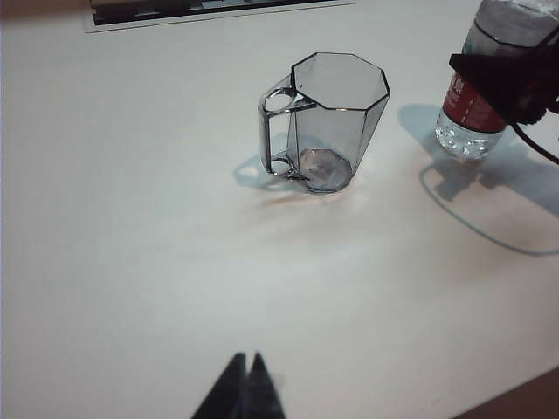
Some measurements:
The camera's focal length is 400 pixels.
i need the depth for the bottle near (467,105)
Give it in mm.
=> About 373 millimetres.
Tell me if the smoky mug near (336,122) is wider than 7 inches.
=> No.
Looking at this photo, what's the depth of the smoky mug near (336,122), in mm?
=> About 308 millimetres.
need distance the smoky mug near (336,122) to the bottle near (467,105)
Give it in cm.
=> About 15 centimetres.
